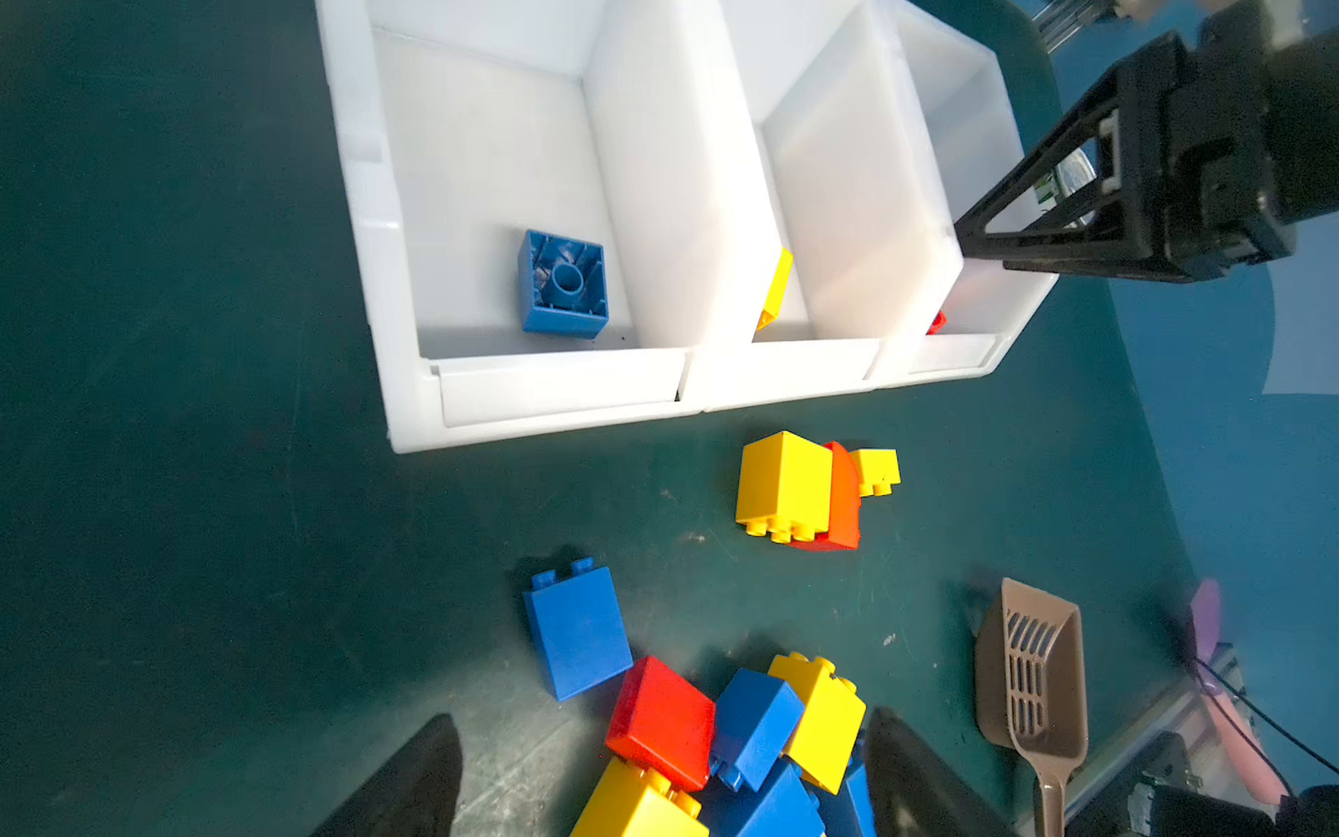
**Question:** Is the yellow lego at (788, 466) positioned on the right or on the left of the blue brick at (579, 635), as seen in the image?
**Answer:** right

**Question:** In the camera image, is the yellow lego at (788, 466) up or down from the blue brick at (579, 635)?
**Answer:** up

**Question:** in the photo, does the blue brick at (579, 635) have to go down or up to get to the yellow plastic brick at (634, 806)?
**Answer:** down

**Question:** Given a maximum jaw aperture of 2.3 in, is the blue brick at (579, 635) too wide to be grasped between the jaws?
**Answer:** nope

